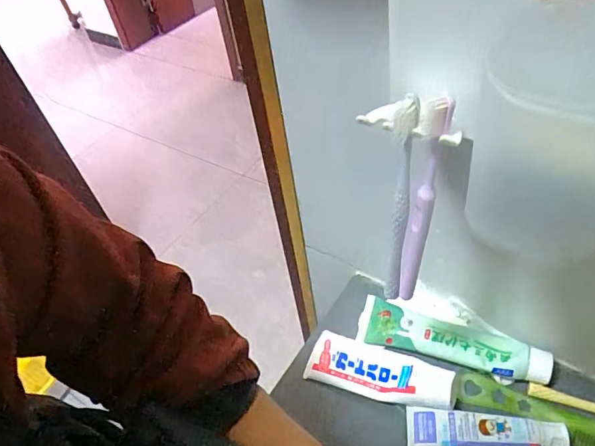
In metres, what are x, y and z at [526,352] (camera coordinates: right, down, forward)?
(0.231, 0.130, 0.455)

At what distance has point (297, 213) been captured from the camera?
1.884 feet

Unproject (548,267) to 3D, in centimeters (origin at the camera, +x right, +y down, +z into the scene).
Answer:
(22.8, 4.0, 41.3)

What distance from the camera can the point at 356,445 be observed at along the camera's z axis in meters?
0.435

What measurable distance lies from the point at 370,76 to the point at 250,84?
15.2cm

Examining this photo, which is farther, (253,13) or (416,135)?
(253,13)

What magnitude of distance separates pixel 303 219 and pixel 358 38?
0.949ft

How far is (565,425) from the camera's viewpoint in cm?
41.3

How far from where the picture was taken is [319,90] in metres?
0.409

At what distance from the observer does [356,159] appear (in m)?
0.471

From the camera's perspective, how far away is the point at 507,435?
0.404 m

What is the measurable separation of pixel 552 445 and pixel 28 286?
44.6 cm

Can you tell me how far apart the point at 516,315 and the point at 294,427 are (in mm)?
267

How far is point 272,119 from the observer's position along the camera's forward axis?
476 mm

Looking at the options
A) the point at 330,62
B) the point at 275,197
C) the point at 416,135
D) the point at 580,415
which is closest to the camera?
the point at 416,135

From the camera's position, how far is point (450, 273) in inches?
18.77

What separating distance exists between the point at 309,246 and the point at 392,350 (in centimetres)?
17.8

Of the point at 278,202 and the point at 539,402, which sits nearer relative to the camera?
the point at 539,402

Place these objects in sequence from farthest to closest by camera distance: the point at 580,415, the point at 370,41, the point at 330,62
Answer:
the point at 580,415 > the point at 330,62 > the point at 370,41

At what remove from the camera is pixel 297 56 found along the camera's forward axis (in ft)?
1.292

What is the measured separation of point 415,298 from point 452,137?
31.2 centimetres

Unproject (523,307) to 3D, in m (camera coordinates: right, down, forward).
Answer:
(0.228, 0.085, 0.457)

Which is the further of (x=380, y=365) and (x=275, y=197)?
(x=275, y=197)
